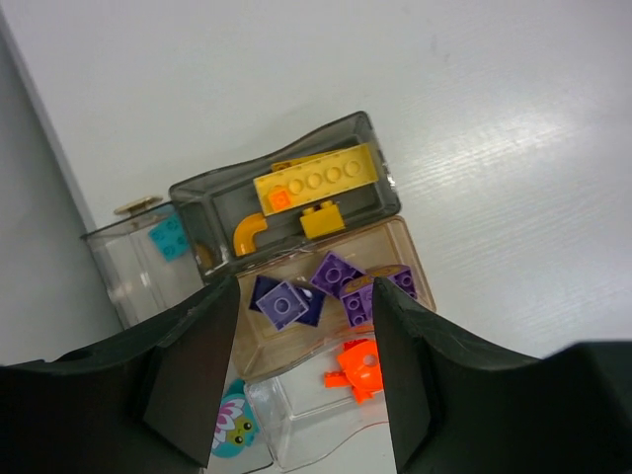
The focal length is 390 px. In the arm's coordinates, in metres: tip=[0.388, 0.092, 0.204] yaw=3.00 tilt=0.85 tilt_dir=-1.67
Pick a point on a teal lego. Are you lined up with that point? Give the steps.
Teal lego: pixel (170, 237)
Where the gripper would land if lowered vertically: (323, 254)
Gap right in the image ≈ -0.134 m
Gap up in the image ≈ 0.015 m
Image right, in the arm's axes = (cos(yaw), sin(yaw)) = (cos(3.00), sin(3.00)) = (-0.990, 0.141)
Image up, in the arm's axes = (-sin(yaw), cos(yaw)) = (-0.141, -0.990)
Move = gap right · image right + gap up · image up = -0.134 · (-0.990, 0.141) + 0.015 · (-0.141, -0.990) = (0.131, -0.034) m
Target = tip + move = (0.388, 0.092) + (0.131, -0.034) = (0.519, 0.058) m
Distance to move = √(0.131² + (-0.034)²) = 0.135 m
Lined up (within 0.02 m)? 0.135 ≥ 0.02, so no
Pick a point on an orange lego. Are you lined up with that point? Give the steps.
Orange lego: pixel (357, 367)
Where the gripper would land if lowered vertically: (323, 254)
Gap right in the image ≈ 0.029 m
Gap up in the image ≈ -0.101 m
Image right, in the arm's axes = (cos(yaw), sin(yaw)) = (cos(3.00), sin(3.00)) = (-0.990, 0.141)
Image up, in the arm's axes = (-sin(yaw), cos(yaw)) = (-0.141, -0.990)
Move = gap right · image right + gap up · image up = 0.029 · (-0.990, 0.141) + (-0.101) · (-0.141, -0.990) = (-0.014, 0.104) m
Target = tip + move = (0.388, 0.092) + (-0.014, 0.104) = (0.374, 0.196) m
Distance to move = √((-0.014)² + 0.104²) = 0.105 m
Lined up (within 0.02 m)? 0.105 ≥ 0.02, so no
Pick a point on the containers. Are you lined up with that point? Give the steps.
Containers: pixel (285, 155)
Where the gripper would land if lowered vertically: (323, 254)
Gap right in the image ≈ -0.030 m
Gap up in the image ≈ 0.080 m
Image right, in the arm's axes = (cos(yaw), sin(yaw)) = (cos(3.00), sin(3.00)) = (-0.990, 0.141)
Image up, in the arm's axes = (-sin(yaw), cos(yaw)) = (-0.141, -0.990)
Move = gap right · image right + gap up · image up = -0.030 · (-0.990, 0.141) + 0.080 · (-0.141, -0.990) = (0.018, -0.083) m
Target = tip + move = (0.388, 0.092) + (0.018, -0.083) = (0.406, 0.009) m
Distance to move = √(0.018² + (-0.083)²) = 0.085 m
Lined up (within 0.02 m)? 0.085 ≥ 0.02, so no
